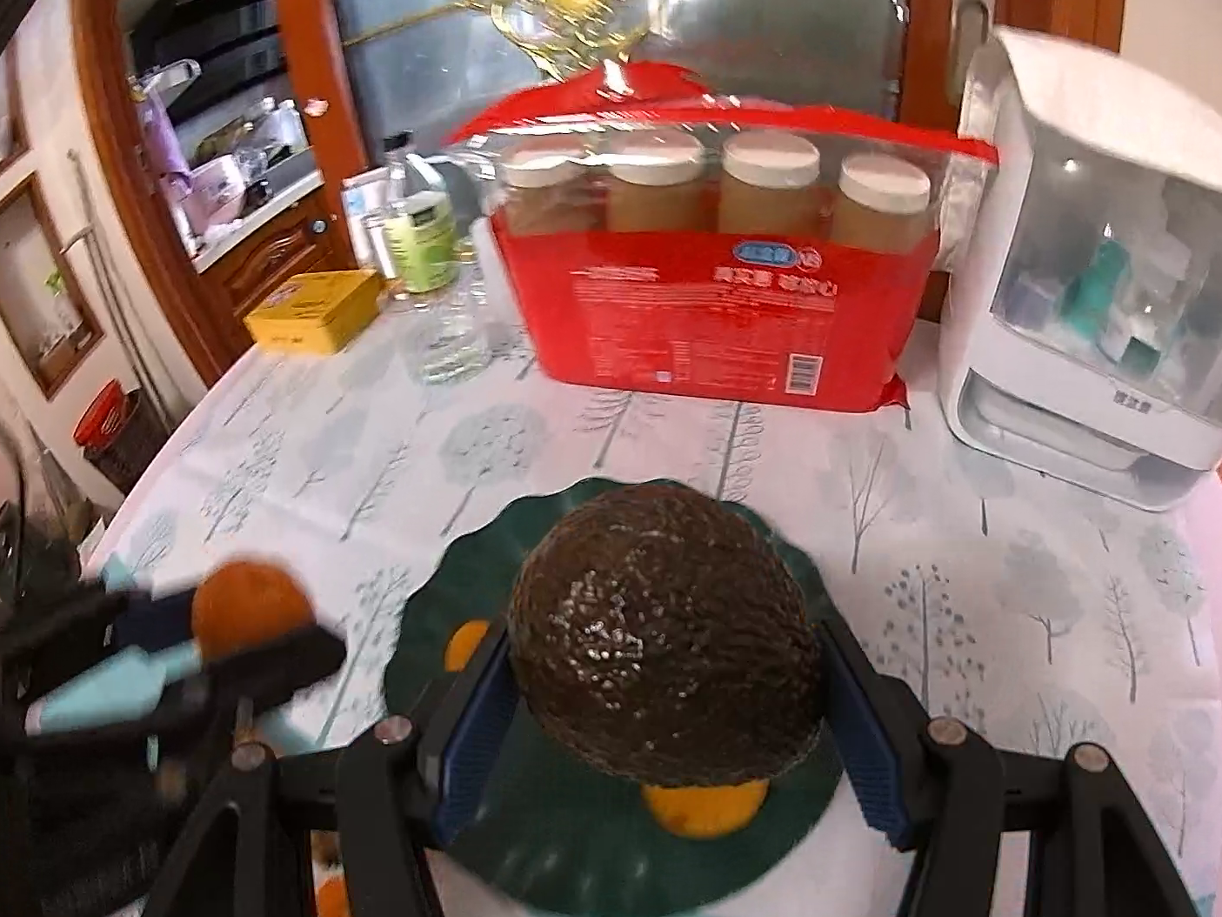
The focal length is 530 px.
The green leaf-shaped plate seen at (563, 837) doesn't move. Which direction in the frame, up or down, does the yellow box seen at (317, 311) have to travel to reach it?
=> Down.
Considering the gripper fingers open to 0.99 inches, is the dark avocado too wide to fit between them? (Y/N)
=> Y.
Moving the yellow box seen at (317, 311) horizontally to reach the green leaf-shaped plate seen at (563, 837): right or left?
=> Right.
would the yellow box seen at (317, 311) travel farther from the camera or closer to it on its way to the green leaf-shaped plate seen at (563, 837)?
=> Closer.
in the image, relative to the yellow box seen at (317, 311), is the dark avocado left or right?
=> Right.
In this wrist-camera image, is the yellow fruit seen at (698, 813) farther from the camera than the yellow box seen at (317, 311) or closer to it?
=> Closer.
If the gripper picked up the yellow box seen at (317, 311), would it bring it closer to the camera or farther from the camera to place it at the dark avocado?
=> Closer.
